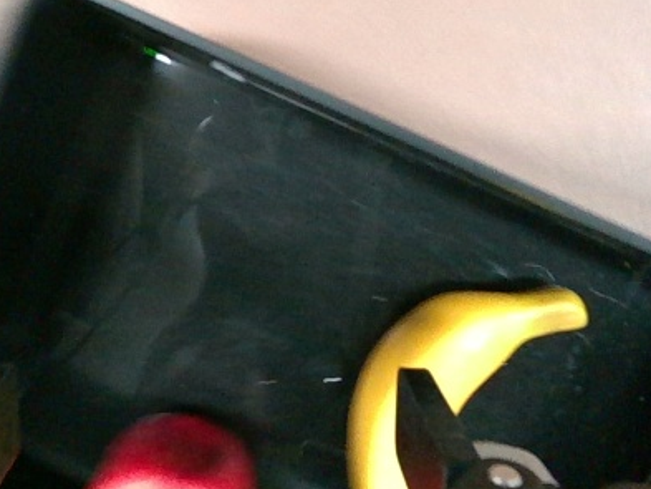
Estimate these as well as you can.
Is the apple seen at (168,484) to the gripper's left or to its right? Left
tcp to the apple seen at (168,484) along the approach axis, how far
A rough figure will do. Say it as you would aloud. Eight centimetres
